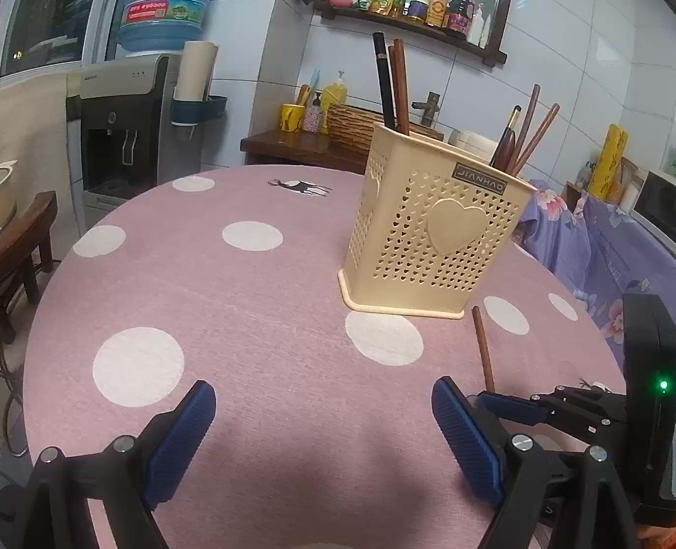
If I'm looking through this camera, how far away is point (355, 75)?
About 102.6 cm.
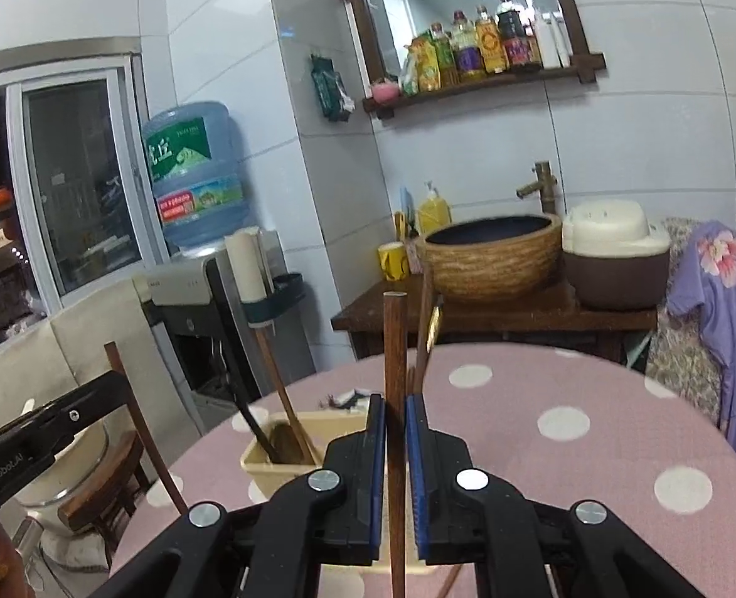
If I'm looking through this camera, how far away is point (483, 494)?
About 7.0 cm.
